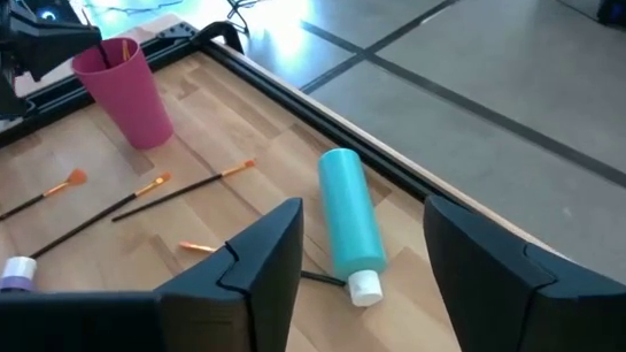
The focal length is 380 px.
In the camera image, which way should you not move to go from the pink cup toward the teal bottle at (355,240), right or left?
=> Left.
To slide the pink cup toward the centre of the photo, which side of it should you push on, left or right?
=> Left.
